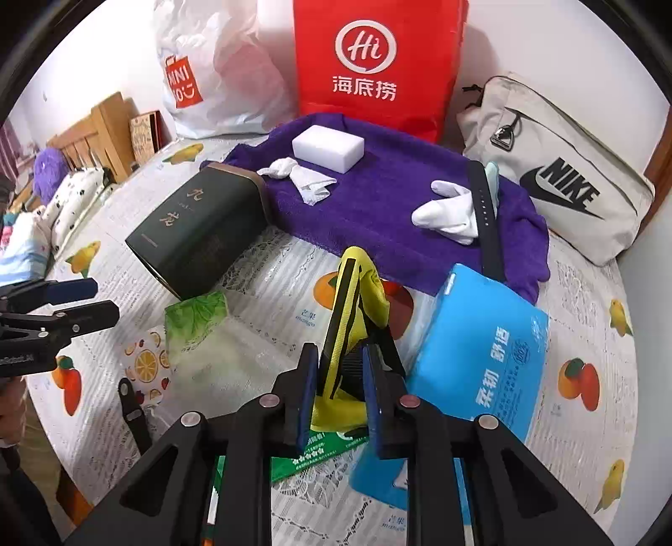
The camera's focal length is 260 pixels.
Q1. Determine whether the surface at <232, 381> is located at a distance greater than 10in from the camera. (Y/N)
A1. N

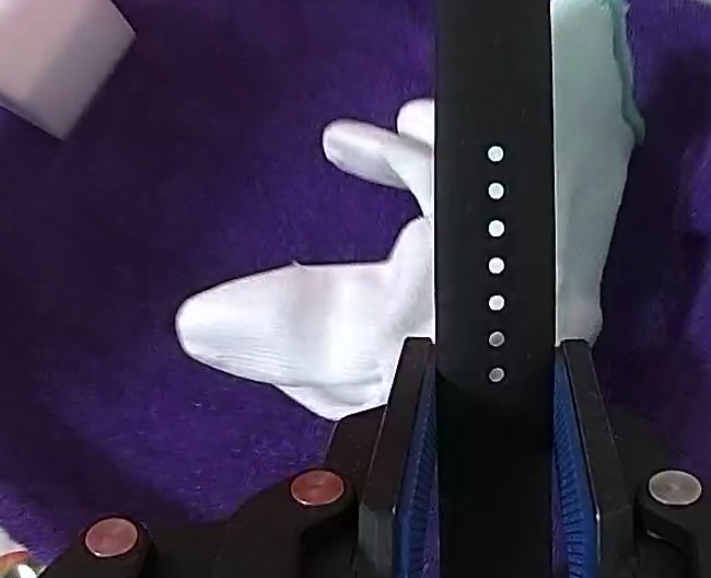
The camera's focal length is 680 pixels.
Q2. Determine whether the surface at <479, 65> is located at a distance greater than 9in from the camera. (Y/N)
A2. N

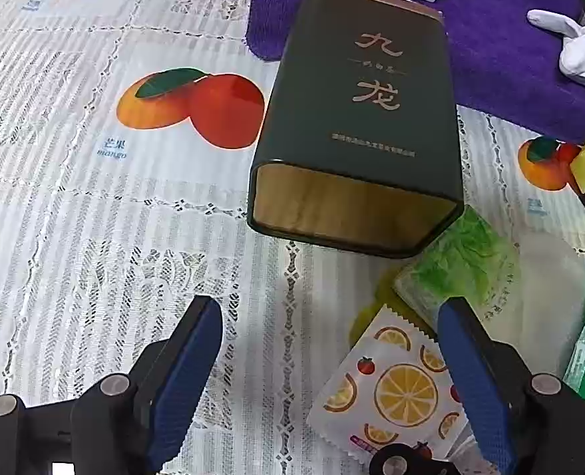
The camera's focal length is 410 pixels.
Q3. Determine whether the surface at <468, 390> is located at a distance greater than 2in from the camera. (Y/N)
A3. Y

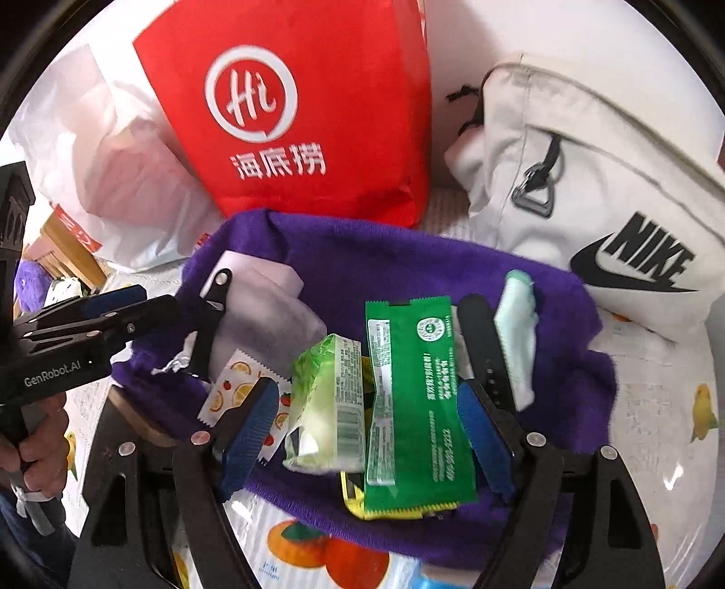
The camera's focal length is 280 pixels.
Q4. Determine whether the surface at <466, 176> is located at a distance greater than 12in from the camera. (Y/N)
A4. N

